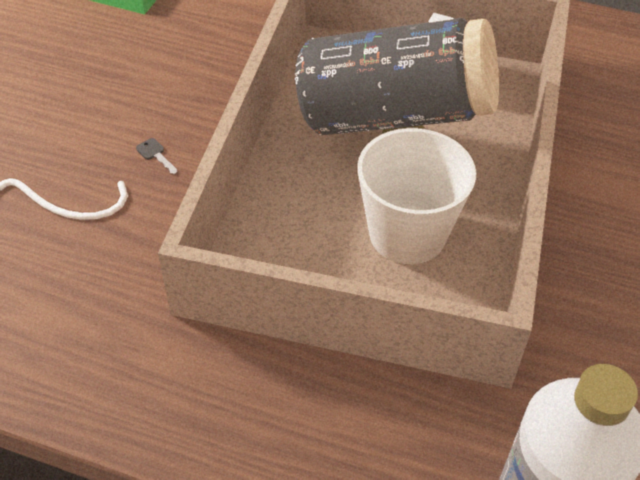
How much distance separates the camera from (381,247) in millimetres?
710

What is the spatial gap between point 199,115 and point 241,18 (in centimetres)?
15.0

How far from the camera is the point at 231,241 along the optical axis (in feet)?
2.386

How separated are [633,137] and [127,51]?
0.489 metres

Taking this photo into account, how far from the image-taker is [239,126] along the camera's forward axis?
2.406 feet

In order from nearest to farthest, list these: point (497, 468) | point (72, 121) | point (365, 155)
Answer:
point (497, 468), point (365, 155), point (72, 121)

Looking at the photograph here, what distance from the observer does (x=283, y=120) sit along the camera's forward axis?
2.688 ft

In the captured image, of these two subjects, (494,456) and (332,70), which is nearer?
(494,456)

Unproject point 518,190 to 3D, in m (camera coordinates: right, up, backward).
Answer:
(0.170, 0.042, -0.767)

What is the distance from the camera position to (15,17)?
3.006ft

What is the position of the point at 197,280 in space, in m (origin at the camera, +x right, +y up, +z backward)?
(-0.088, -0.029, -0.640)

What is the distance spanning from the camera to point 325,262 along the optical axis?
715 mm

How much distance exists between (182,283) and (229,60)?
0.309 meters

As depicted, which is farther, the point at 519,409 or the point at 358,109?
the point at 358,109

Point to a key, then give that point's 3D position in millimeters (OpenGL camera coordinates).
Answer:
(155, 152), at (-145, 77, -791)

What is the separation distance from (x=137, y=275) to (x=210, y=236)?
0.214ft

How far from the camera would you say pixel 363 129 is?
74.0 centimetres

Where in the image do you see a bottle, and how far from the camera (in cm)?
(579, 430), 47.8 cm

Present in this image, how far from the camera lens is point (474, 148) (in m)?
0.799
